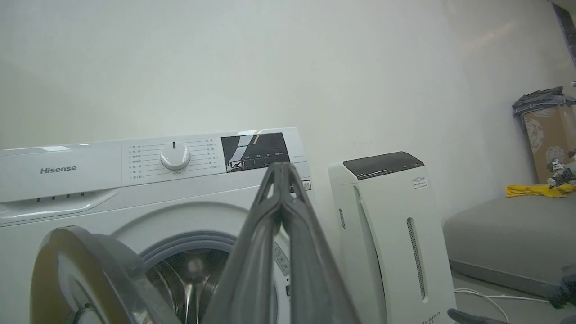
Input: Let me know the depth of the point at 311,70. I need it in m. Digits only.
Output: 1.20
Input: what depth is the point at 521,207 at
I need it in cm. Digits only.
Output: 111
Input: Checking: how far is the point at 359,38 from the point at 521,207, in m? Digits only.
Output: 1.32
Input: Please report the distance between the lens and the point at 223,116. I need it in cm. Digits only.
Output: 104
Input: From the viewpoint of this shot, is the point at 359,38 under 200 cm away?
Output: yep
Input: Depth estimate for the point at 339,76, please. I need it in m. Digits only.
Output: 1.24
